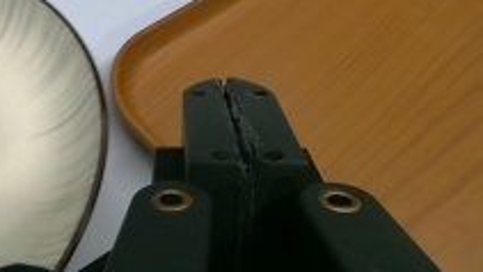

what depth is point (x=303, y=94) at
22.2 cm
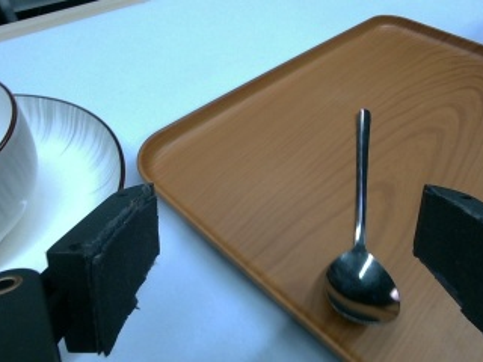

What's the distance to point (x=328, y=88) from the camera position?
30.4 cm
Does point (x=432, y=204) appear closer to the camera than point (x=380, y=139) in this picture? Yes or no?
yes
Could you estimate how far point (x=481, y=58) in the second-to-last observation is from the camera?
25.8 cm
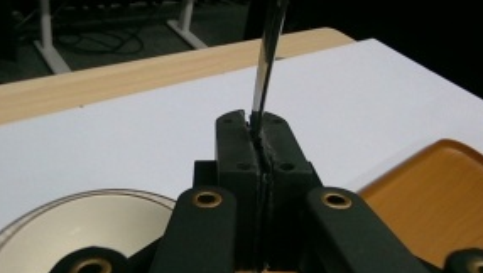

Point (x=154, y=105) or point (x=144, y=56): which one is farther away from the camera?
point (x=144, y=56)
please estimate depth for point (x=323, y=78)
56.8 cm
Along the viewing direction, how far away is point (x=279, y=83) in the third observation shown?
52.4 cm
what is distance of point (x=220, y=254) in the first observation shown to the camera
8.5 cm
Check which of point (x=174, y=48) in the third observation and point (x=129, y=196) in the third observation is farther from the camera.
point (x=174, y=48) in the third observation
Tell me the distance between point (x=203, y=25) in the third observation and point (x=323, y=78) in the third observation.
172.7 cm
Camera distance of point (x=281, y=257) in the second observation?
18.5 cm
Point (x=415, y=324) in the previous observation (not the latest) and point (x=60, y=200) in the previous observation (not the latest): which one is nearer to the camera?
point (x=415, y=324) in the previous observation (not the latest)
